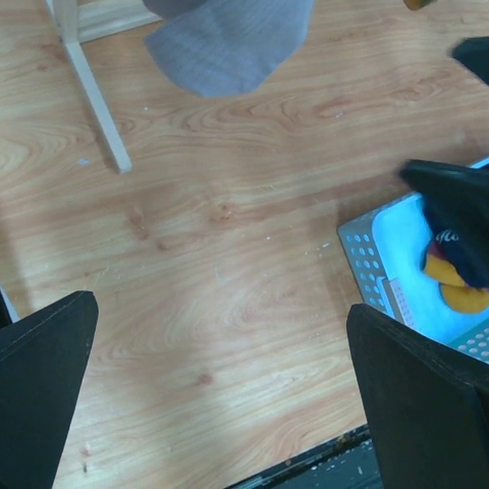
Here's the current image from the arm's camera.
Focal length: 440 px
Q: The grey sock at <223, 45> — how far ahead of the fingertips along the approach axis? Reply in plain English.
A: About 16.0 centimetres along the axis.
